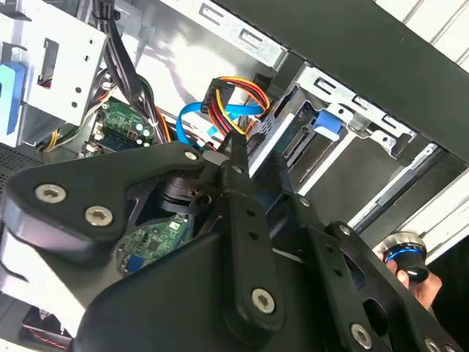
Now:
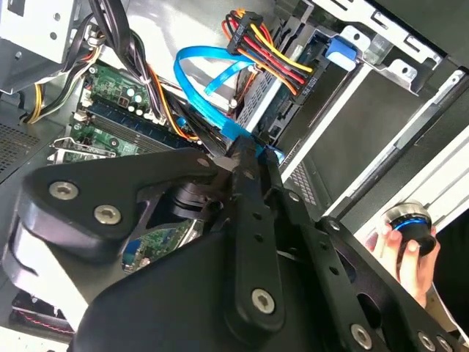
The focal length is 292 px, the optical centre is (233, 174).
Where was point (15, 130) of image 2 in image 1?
[31, 160]
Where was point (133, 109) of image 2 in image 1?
[140, 142]
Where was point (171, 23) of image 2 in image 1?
[179, 65]
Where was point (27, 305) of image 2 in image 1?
[37, 323]
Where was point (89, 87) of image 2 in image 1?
[101, 121]
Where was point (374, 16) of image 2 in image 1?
[354, 99]
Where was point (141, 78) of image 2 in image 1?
[149, 120]
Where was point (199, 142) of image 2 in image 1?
hidden
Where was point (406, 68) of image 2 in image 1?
[386, 138]
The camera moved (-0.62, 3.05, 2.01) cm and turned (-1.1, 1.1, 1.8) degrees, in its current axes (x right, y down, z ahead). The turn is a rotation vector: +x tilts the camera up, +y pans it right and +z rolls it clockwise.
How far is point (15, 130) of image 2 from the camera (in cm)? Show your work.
In image 1: (31, 160)
Lens distortion: small
Without the rotation = (31, 160) rotated by (1.1, -1.1, -1.8) degrees = (22, 161)
Shift in y = 161 - 130 = 31 px
Pixels from centre = 161 - 174 = -13 px
Depth = (focal length * move down - pixels from centre * move ahead) / shift = (292 * 3.05 - (-13) * 2.01) / 31 = (890.6 - (-26.13)) / 31 = 916.73 / 31 = 29.6 cm
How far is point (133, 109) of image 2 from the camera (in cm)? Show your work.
In image 1: (140, 142)
Lens distortion: small
Without the rotation = (140, 142) rotated by (1.1, -1.1, -1.8) degrees = (133, 139)
Shift in y = 139 - 109 = 30 px
Pixels from centre = 139 - 174 = -35 px
Depth = (focal length * move down - pixels from centre * move ahead) / shift = (292 * 3.05 - (-35) * 2.01) / 30 = (890.6 - (-70.35)) / 30 = 960.95 / 30 = 32.0 cm
